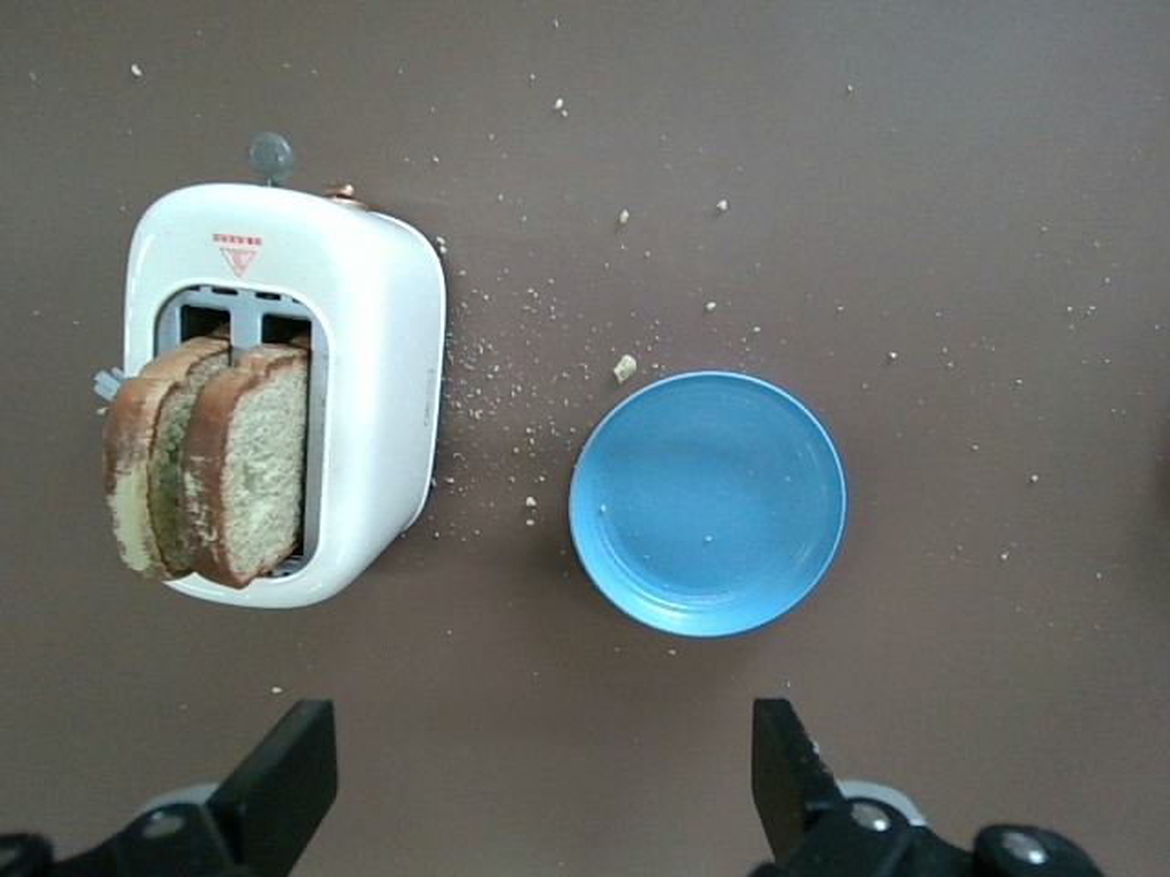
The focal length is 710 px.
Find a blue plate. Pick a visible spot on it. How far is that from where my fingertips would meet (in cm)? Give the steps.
Where the fingertips would meet: pixel (546, 714), depth ≈ 16.4 cm
Blue plate: pixel (708, 483), depth ≈ 52.2 cm
Forward = object depth − fingertip depth = 52.2 − 16.4 = 35.8 cm
Right of the fingertips ≈ 9.7 cm
Down from the fingertips ≈ -3.5 cm
Straight-line distance = √(forward² + right² + down²) = √(35.8² + 9.7² + (-3.5)²) = 37.3 cm
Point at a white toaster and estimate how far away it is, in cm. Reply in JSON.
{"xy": [275, 260], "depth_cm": 34.2}
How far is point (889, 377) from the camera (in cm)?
50.9
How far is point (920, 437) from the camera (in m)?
0.52
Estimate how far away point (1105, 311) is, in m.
0.50
